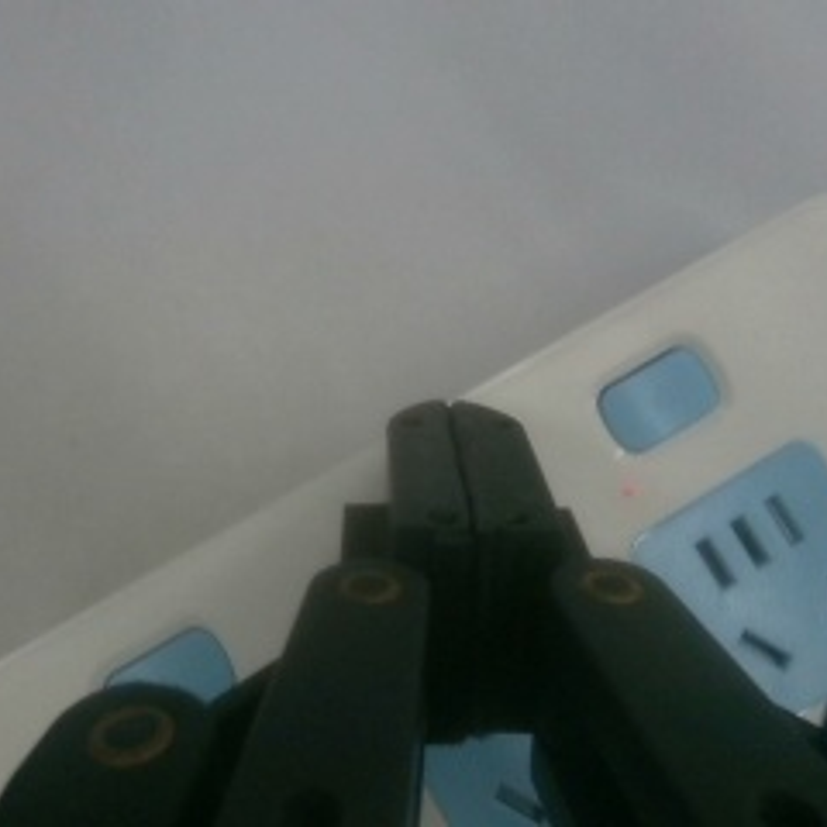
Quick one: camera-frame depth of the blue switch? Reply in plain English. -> Close to 4.5 inches.
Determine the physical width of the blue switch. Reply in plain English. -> It's about 0.4 inches across.
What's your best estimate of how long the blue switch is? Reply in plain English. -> About 0.7 inches.
